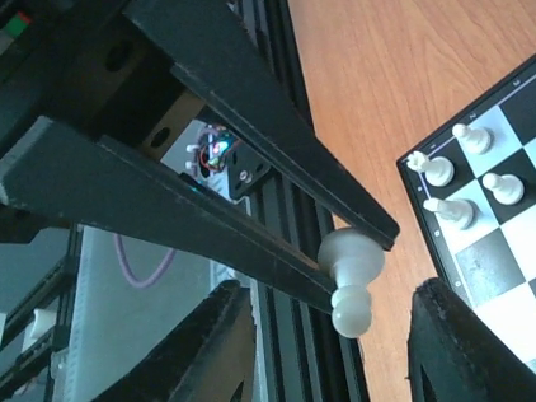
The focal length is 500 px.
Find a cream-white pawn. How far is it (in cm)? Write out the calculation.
Location: (440, 171)
Endpoints: (406, 160), (452, 176)
Size in the image = √((452 - 406)² + (176 - 160)²) = 49 px
Physical size ≈ 3.0 cm
Distance from the camera = focal length · physical size / size in the image = 500 · 3.0 / 49 = 30.6 cm
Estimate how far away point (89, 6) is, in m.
0.10
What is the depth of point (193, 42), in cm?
10.7
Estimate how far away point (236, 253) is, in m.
0.11
